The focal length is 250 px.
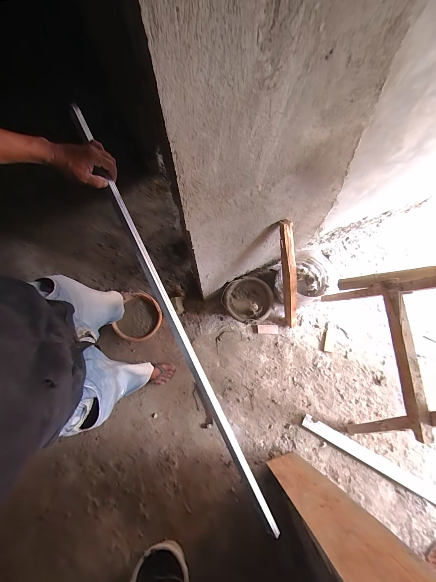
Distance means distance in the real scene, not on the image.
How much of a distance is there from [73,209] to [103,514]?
163.6 centimetres

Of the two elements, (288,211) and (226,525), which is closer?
(288,211)

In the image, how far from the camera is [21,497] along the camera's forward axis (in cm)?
113.8

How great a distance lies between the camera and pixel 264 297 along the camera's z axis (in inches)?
51.26

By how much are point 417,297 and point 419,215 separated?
20.16 inches

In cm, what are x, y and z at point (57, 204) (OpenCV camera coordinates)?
(-100.4, -54.2, 155.9)

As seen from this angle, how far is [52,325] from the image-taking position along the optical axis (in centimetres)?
43.7

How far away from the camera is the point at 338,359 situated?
1.34 metres

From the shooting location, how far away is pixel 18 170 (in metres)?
1.51

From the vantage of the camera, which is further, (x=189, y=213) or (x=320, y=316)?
(x=320, y=316)

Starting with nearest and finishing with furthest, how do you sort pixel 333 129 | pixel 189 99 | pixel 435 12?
pixel 189 99, pixel 435 12, pixel 333 129

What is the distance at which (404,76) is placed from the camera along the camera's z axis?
1.734 ft

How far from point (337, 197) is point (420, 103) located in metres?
0.32

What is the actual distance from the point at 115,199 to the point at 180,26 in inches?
13.06

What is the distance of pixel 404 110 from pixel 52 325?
3.113 feet

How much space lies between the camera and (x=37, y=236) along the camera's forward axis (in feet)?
5.05

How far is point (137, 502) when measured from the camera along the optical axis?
3.766ft

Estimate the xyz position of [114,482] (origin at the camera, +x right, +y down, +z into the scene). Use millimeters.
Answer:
(-490, 904, 1177)

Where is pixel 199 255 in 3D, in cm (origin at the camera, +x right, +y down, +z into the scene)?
(-6.5, -12.3, 86.3)

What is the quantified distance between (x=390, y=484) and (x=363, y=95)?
155.3 centimetres

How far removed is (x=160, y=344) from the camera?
1.36m

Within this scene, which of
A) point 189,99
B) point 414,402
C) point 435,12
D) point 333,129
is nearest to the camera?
point 189,99

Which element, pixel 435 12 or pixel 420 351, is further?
pixel 420 351
